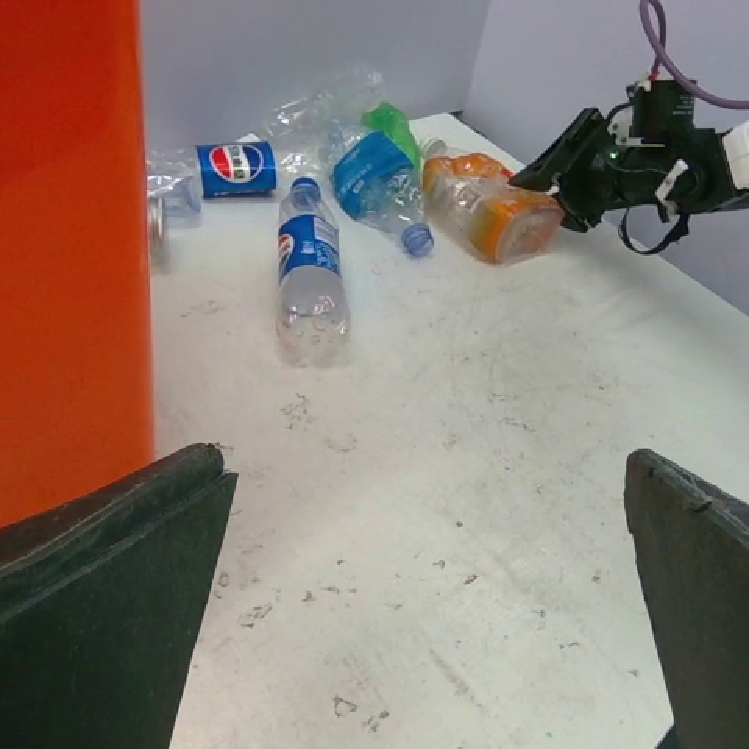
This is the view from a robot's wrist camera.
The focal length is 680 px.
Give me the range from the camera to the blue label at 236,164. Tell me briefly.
The blue label at 236,164 sits 0.698 m from the camera.
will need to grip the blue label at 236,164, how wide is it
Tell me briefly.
The blue label at 236,164 has a width of 0.074 m.
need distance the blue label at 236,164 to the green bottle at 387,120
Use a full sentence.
Measured in 3D, the distance from the blue label at 236,164 to the green bottle at 387,120 is 0.214 m.
